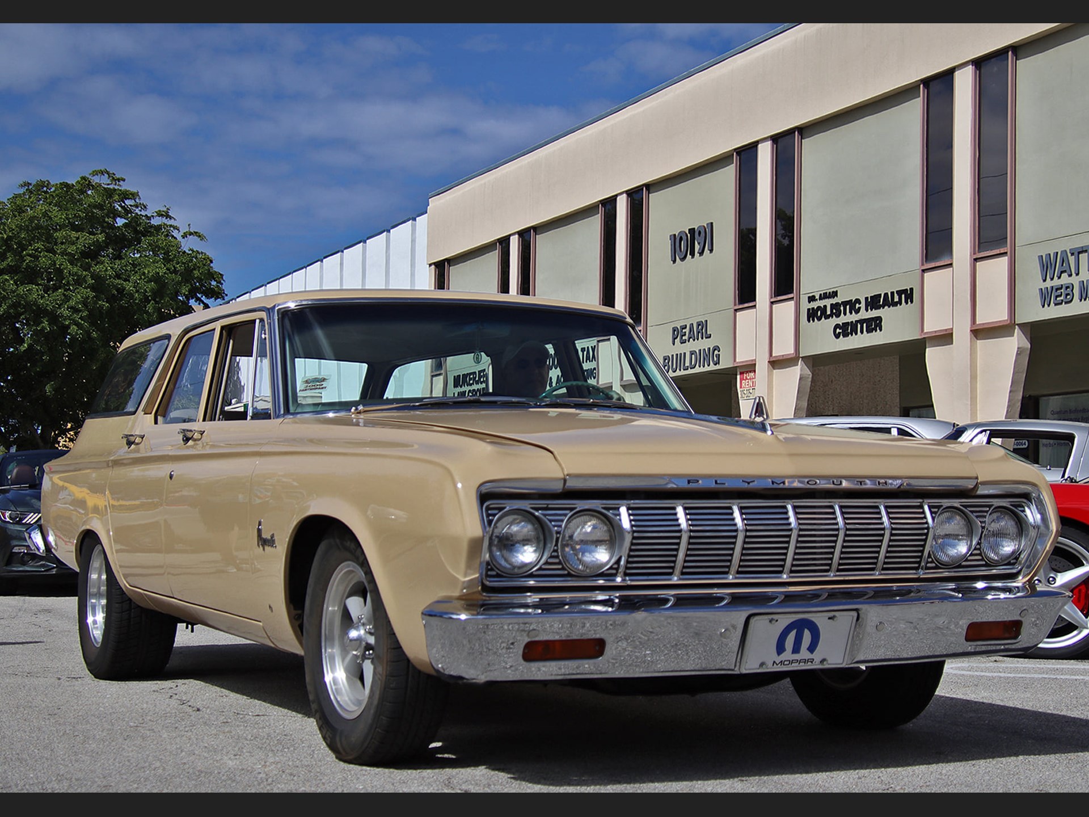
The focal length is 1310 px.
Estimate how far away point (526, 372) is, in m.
5.605
